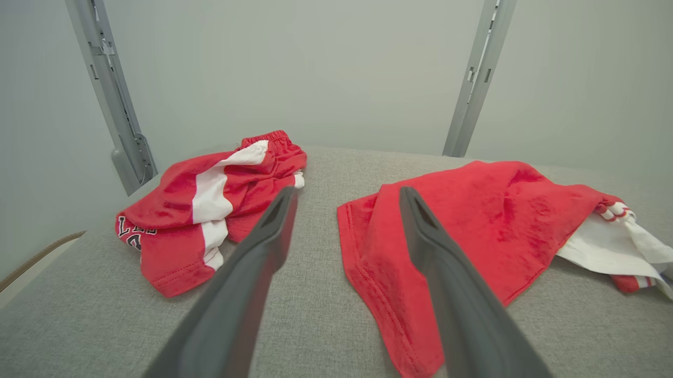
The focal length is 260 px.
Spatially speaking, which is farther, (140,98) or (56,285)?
(140,98)

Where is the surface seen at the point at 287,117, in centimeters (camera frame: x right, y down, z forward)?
(-14.7, -18.7, 76.9)

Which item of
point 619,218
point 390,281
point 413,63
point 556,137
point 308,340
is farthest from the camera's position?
point 556,137

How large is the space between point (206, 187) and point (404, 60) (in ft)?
2.020

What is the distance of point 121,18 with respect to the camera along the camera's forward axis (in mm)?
646

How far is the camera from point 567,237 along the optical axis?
0.784ft

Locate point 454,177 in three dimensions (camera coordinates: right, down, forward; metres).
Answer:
(0.129, -0.003, 0.280)

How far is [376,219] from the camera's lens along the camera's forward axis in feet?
0.862

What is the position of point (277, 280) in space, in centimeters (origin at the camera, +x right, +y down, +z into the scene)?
(-5.3, 9.1, 23.0)

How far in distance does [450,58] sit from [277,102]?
0.490 metres

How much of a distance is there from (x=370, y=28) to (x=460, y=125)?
0.379m

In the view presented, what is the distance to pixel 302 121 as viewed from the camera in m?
0.772

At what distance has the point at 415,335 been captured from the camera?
0.607 feet

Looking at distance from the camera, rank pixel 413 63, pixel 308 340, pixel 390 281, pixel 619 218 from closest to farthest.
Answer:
1. pixel 308 340
2. pixel 390 281
3. pixel 619 218
4. pixel 413 63

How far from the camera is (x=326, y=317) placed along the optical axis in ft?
0.675

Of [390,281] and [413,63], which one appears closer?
[390,281]

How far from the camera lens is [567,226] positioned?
23.9cm

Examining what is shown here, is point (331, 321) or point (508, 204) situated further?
point (508, 204)

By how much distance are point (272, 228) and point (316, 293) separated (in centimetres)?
16.4

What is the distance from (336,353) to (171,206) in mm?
202

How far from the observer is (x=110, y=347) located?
17.9cm

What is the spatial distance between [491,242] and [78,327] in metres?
0.372

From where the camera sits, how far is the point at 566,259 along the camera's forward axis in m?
0.261
